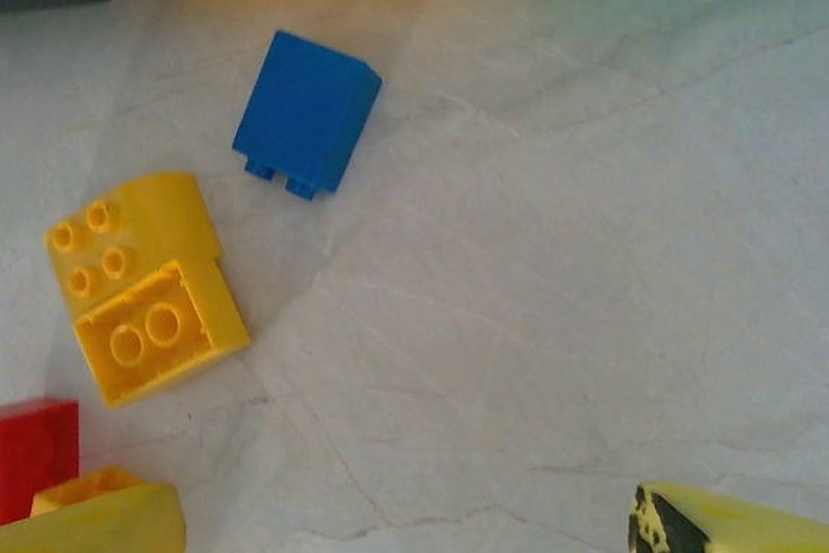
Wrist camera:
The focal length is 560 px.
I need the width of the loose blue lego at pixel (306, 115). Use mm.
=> About 34 mm.
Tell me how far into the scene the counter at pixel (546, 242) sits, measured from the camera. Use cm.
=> Maybe 16 cm.
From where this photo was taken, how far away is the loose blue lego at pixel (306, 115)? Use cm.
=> Somewhere near 16 cm.
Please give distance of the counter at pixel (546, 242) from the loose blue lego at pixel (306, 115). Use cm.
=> approx 8 cm
